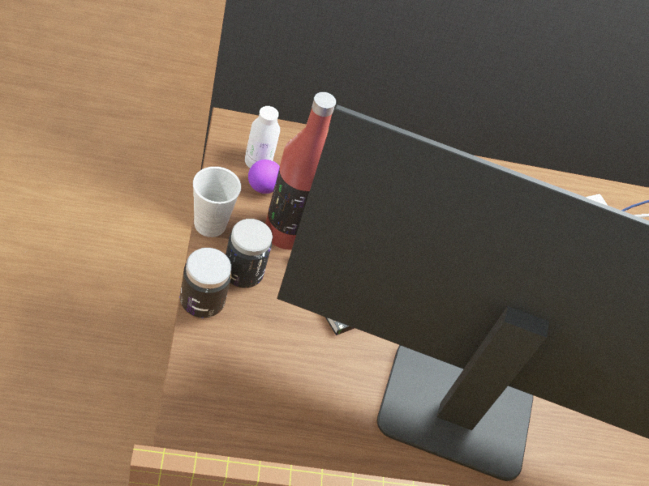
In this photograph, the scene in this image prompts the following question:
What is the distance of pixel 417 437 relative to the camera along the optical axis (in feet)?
4.155

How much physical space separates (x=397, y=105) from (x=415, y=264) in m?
0.821

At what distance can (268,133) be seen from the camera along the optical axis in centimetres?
144.7

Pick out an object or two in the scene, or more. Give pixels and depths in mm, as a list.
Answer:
- ball [263,176]: 1444 mm
- bottle [298,173]: 1285 mm

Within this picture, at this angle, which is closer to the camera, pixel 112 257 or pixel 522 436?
pixel 522 436

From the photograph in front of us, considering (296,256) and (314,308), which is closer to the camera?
(296,256)

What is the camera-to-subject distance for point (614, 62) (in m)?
1.730

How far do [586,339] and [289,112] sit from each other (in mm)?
960

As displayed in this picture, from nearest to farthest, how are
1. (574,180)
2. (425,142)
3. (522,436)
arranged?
(425,142) < (522,436) < (574,180)

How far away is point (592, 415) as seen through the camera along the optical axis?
4.005ft

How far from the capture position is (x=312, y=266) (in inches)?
45.48

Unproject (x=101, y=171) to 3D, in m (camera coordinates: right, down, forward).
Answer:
(-0.571, -0.183, 2.265)

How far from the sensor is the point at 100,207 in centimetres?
219.8

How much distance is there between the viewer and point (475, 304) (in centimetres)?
111.6

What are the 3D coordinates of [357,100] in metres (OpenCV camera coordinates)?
(0.068, -0.297, 1.842)

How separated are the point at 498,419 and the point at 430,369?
123 millimetres

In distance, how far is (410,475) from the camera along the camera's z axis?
1.240 meters

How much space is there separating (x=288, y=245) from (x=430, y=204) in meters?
0.455
